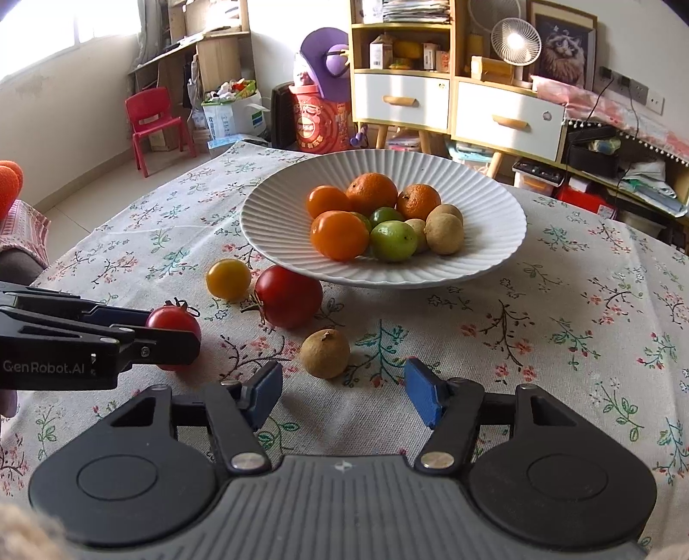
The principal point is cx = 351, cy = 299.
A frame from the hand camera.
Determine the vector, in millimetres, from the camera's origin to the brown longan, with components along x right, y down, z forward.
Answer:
(-8, 29, 153)
